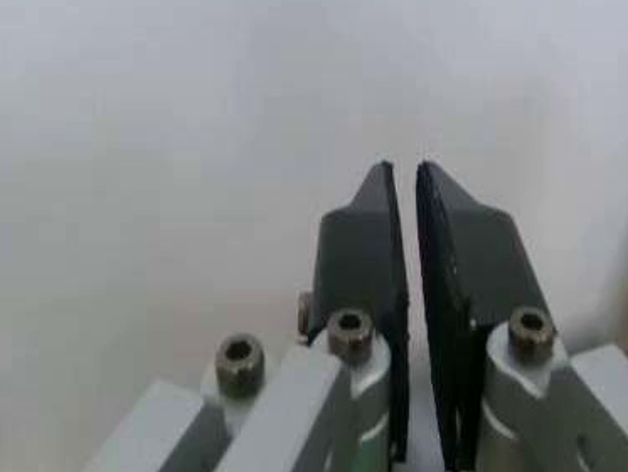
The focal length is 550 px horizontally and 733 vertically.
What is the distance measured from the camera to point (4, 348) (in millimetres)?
371

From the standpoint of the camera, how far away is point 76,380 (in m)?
0.404

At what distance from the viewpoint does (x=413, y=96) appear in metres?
0.383

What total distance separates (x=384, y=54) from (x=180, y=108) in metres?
0.134

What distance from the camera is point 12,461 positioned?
420 millimetres

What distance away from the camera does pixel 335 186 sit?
0.401 m

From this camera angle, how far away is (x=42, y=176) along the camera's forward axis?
0.324m

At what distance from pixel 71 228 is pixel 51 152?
0.136ft

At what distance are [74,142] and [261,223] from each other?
12.7 centimetres

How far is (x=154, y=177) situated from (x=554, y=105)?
12.48 inches

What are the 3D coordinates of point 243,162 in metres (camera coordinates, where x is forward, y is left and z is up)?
(0.364, 0.046, 0.036)

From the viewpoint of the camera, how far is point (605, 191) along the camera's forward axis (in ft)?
1.704

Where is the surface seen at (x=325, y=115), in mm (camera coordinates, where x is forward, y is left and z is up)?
(367, -9, 61)

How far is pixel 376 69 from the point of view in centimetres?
36.3

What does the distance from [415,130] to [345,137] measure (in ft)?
0.181

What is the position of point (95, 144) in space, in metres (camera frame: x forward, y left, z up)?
(0.324, 0.126, 0.040)

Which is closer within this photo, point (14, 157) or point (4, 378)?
point (14, 157)

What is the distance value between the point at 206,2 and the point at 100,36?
0.188ft

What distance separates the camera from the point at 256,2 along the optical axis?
0.314 meters

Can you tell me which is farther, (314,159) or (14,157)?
(314,159)
